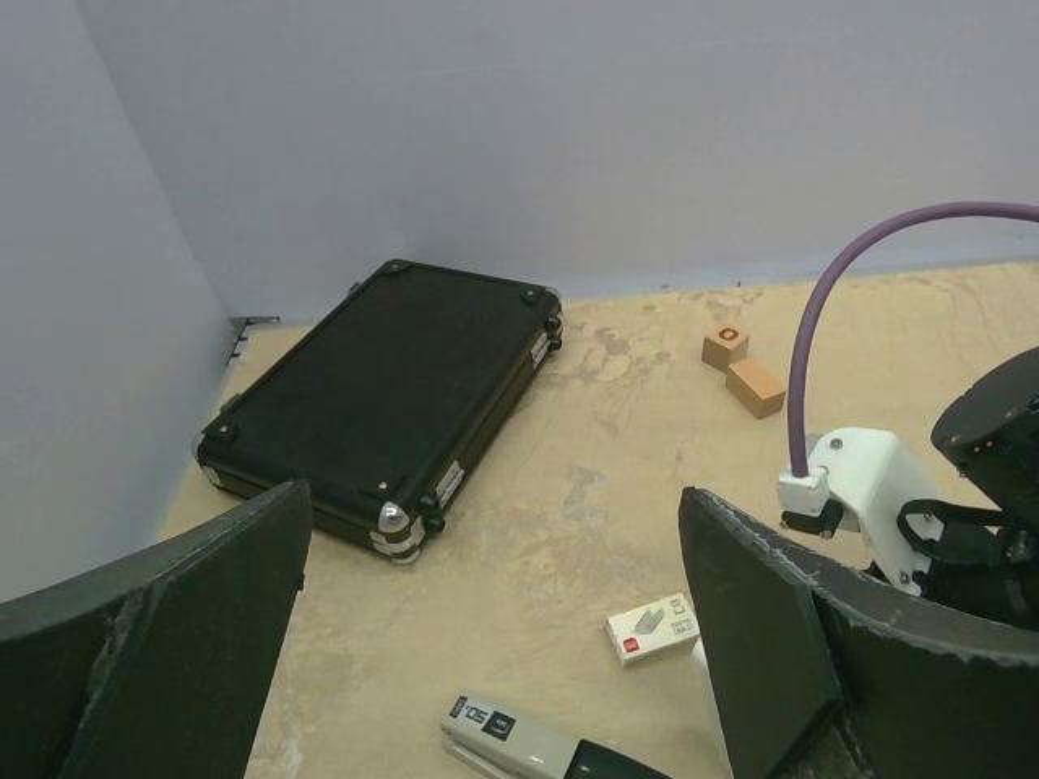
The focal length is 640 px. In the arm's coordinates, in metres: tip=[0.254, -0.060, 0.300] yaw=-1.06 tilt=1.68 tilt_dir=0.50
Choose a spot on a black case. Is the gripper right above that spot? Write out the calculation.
Black case: pixel (383, 406)
Going straight down, the gripper lands: below the image
Error right in the image: about -0.128 m
Error up in the image: about 0.278 m
Image right, in the arm's axes = (cos(yaw), sin(yaw)) = (cos(-1.06), sin(-1.06)) = (0.489, -0.872)
Image up, in the arm's axes = (-sin(yaw), cos(yaw)) = (0.872, 0.489)
Move = error right * image right + error up * image up = -0.128 * (0.489, -0.872) + 0.278 * (0.872, 0.489) = (0.180, 0.248) m
Goal = tip + move = (0.254, -0.060) + (0.180, 0.248) = (0.434, 0.188) m
Length of the move = sqrt(0.180^2 + 0.248^2) = 0.306 m
Lined up (within 0.02 m)? 0.306 >= 0.02, so no
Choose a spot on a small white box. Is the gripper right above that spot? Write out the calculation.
Small white box: pixel (666, 624)
Going straight down, the gripper lands: below the image
Error right in the image: about 0.071 m
Error up in the image: about 0.107 m
Image right, in the arm's axes = (cos(yaw), sin(yaw)) = (cos(-1.06), sin(-1.06)) = (0.489, -0.872)
Image up, in the arm's axes = (-sin(yaw), cos(yaw)) = (0.872, 0.489)
Move = error right * image right + error up * image up = 0.071 * (0.489, -0.872) + 0.107 * (0.872, 0.489) = (0.128, -0.010) m
Goal = tip + move = (0.254, -0.060) + (0.128, -0.010) = (0.382, -0.070) m
Length of the move = sqrt(0.128^2 + (-0.010)^2) = 0.128 m
Lined up (within 0.02 m)? 0.128 >= 0.02, so no
